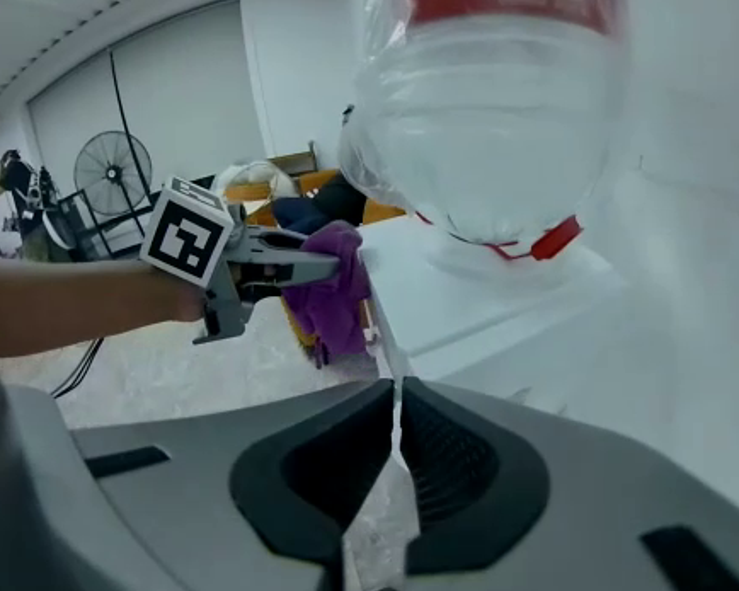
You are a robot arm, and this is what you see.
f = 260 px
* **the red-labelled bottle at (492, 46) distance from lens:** 0.104 m
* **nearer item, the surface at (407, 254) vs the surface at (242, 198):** The surface at (407, 254)
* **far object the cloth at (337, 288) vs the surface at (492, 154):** The cloth at (337, 288)
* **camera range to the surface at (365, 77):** 0.170 m
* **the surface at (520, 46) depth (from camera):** 0.098 m
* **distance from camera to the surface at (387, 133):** 0.191 m
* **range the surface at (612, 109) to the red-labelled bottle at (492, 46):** 0.117 m
